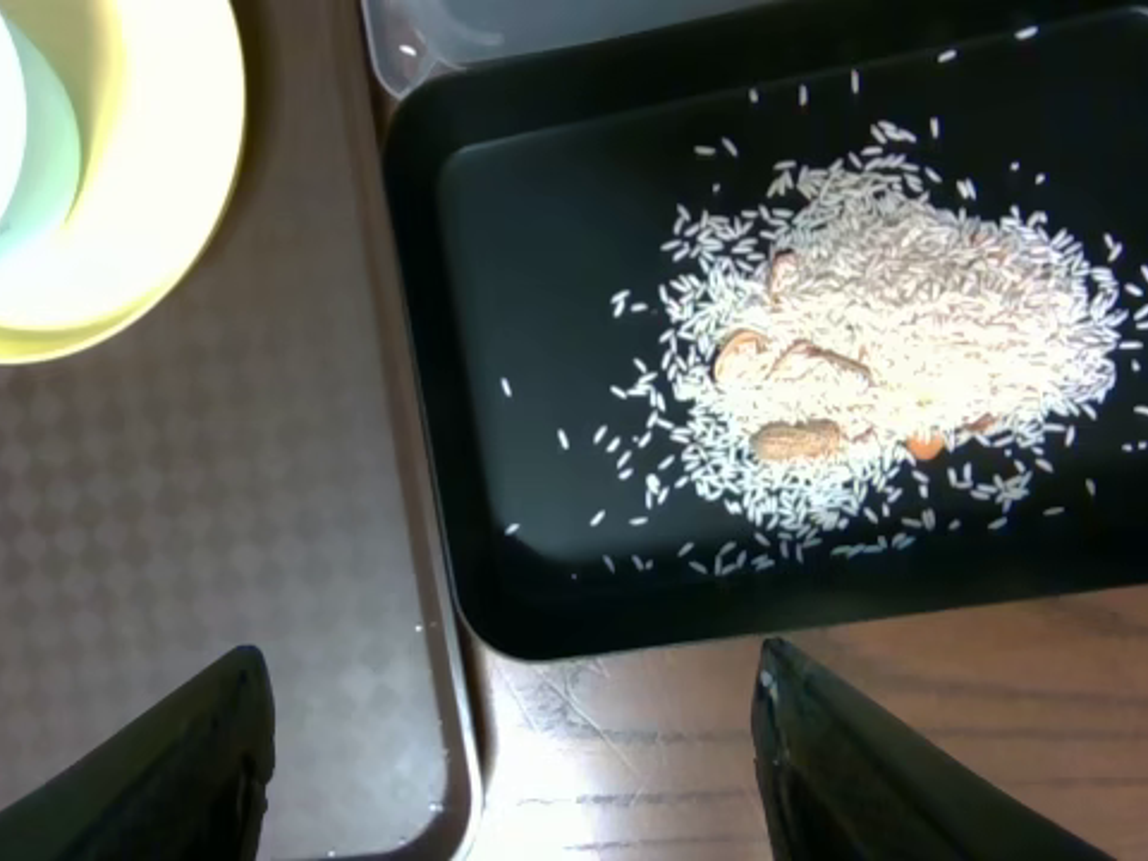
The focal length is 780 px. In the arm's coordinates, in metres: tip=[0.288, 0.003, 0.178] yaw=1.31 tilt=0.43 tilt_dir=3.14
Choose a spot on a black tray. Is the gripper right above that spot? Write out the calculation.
Black tray: at (544, 171)
Where the gripper would land: (559, 517)
Gap right in the image: about -0.006 m
Gap up in the image: about 0.124 m
Image right, in the arm's axes = (cos(yaw), sin(yaw)) = (cos(1.31), sin(1.31)) = (0.258, 0.966)
Image up, in the arm's axes = (-sin(yaw), cos(yaw)) = (-0.966, 0.258)
Move = gap right * image right + gap up * image up = -0.006 * (0.258, 0.966) + 0.124 * (-0.966, 0.258) = (-0.121, 0.026) m
New position = tip + move = (0.288, 0.003) + (-0.121, 0.026) = (0.167, 0.029) m
Length of the move = sqrt((-0.121)^2 + 0.026^2) = 0.124 m
Lined up (within 0.02 m)? 0.124 >= 0.02, so no
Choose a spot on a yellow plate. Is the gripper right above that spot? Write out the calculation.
Yellow plate: at (147, 58)
Where the gripper would land: (559, 517)
Gap right in the image: about -0.154 m
Gap up in the image: about 0.169 m
Image right, in the arm's axes = (cos(yaw), sin(yaw)) = (cos(1.31), sin(1.31)) = (0.258, 0.966)
Image up, in the arm's axes = (-sin(yaw), cos(yaw)) = (-0.966, 0.258)
Move = gap right * image right + gap up * image up = -0.154 * (0.258, 0.966) + 0.169 * (-0.966, 0.258) = (-0.203, -0.105) m
New position = tip + move = (0.288, 0.003) + (-0.203, -0.105) = (0.085, -0.102) m
Length of the move = sqrt((-0.203)^2 + (-0.105)^2) = 0.229 m
Lined up (within 0.02 m)? 0.229 >= 0.02, so no
